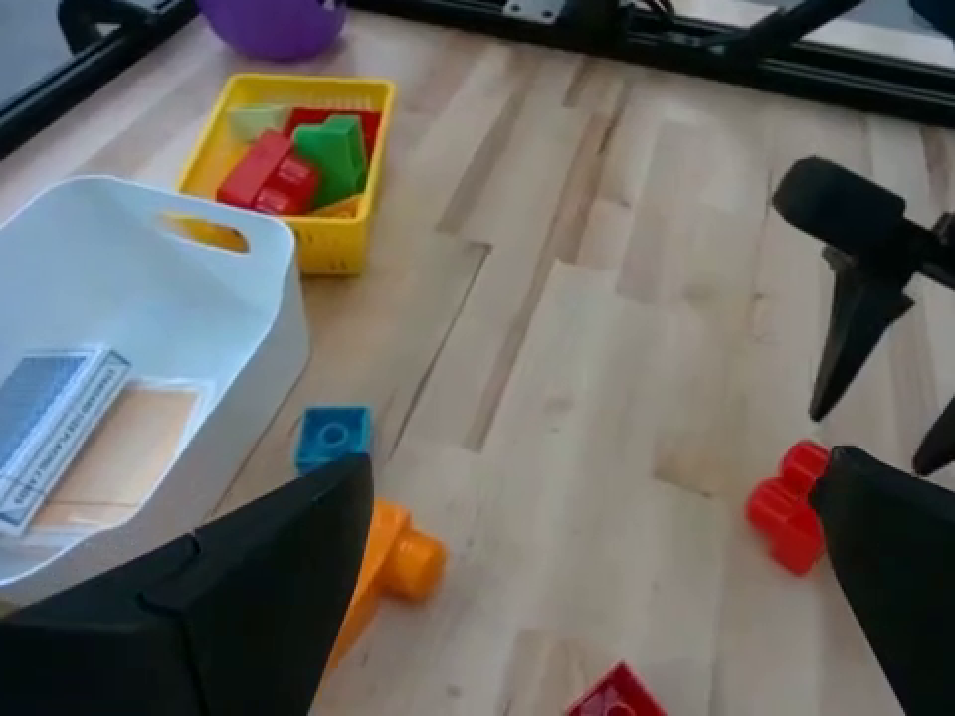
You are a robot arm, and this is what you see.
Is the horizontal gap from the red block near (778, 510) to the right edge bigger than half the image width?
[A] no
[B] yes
[A] no
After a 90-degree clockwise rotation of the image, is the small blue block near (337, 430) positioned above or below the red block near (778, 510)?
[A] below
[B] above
[B] above
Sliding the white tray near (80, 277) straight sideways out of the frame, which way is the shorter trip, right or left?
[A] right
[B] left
[B] left
